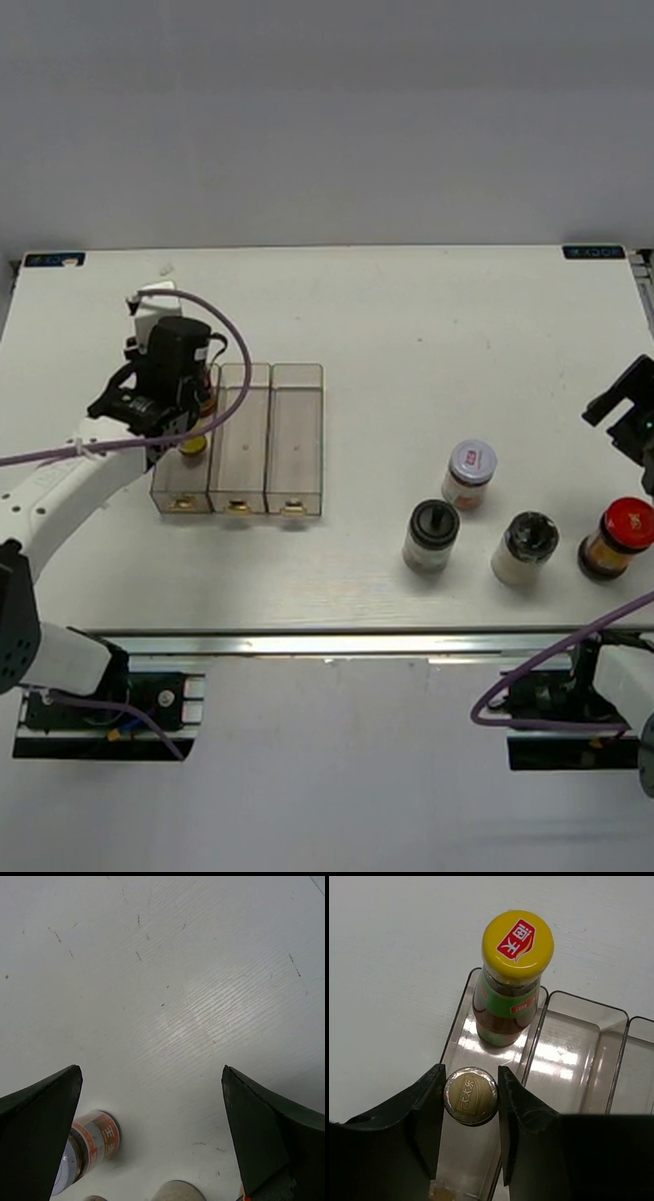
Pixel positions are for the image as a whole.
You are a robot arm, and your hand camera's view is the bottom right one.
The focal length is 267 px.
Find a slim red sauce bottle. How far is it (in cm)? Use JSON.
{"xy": [470, 1096], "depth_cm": 12.4}
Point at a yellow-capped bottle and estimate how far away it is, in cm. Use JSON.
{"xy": [517, 944], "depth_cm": 11.9}
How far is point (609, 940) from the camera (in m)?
0.322
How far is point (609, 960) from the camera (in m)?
0.319
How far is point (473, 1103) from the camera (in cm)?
12.4
